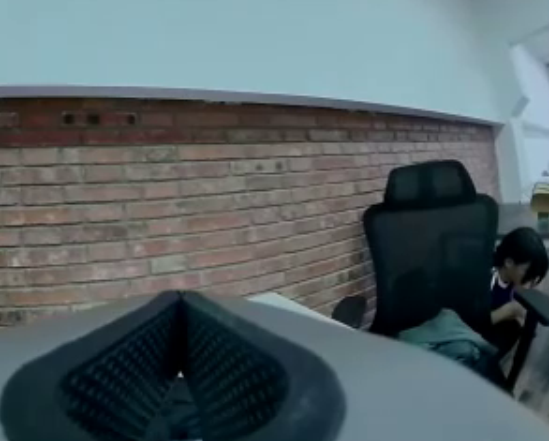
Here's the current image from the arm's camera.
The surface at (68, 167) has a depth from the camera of 64.7 cm.
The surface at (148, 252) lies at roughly 79.9 cm from the camera.
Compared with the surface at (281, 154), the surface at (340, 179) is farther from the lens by 16.1 cm.
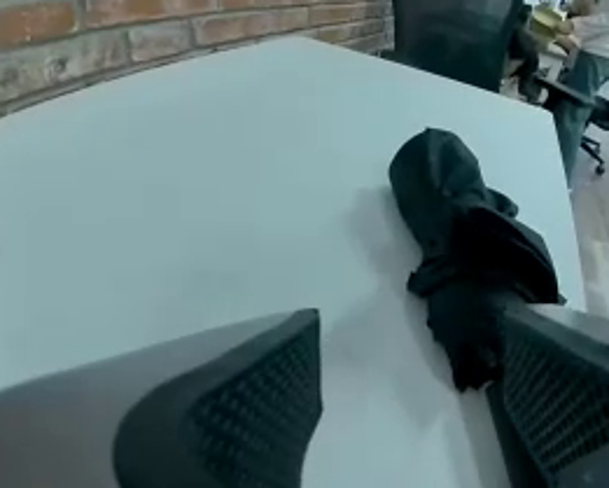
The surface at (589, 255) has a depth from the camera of 127.9 cm.
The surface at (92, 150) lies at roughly 33.5 cm from the camera.
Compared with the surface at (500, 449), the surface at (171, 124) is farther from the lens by 21.9 cm.
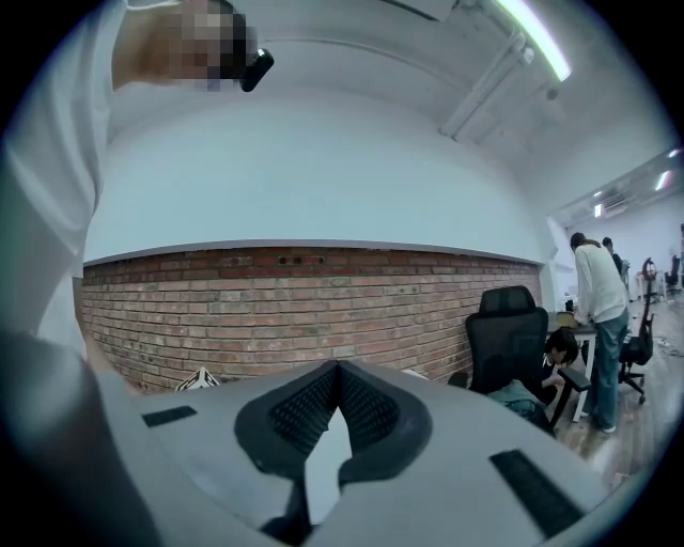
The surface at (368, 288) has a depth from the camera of 82.3 cm.
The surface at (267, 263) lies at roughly 74.3 cm from the camera.
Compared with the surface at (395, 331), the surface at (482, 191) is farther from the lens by 25.6 cm.
